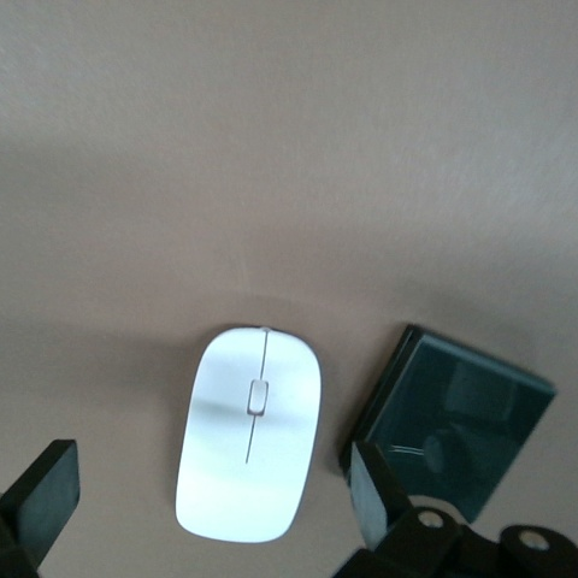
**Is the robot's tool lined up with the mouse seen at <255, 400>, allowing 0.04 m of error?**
Yes

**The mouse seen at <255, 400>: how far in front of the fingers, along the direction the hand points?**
Roughly 1.2 in

